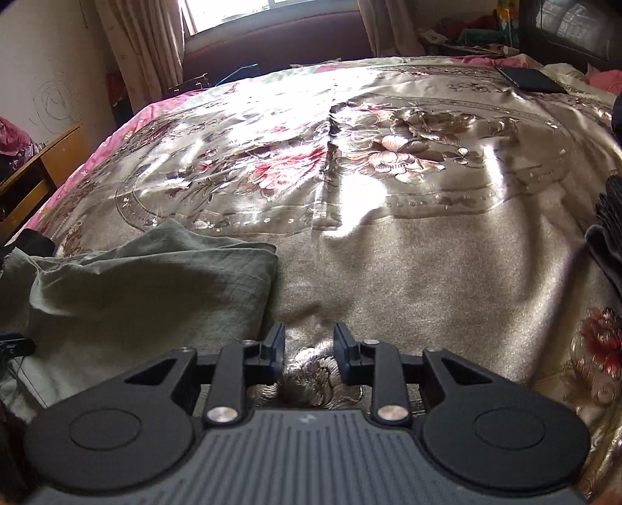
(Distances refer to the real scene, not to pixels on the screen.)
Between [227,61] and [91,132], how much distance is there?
1.224 m

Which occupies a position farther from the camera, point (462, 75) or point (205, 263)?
point (462, 75)

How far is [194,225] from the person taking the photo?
27.9cm

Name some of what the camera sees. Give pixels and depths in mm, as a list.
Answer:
- pants (155, 280): 193 mm

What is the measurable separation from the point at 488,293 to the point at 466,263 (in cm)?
2.7

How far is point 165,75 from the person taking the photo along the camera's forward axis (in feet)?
5.618

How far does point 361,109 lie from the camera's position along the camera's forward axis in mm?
416

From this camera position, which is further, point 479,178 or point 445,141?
point 445,141

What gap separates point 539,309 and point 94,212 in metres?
0.554

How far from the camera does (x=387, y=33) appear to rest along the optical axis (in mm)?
1465

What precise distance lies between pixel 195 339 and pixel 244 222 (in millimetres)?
131

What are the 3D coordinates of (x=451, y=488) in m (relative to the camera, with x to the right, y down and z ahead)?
(0.024, 0.038, 0.032)

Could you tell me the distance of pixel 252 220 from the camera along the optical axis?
25.9cm

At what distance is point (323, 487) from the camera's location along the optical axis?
3.6 cm

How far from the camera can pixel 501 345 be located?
129mm

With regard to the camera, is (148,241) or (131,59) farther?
(131,59)

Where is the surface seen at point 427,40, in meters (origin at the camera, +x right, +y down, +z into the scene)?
(0.794, -1.445, 1.366)

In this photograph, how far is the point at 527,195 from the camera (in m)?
0.209
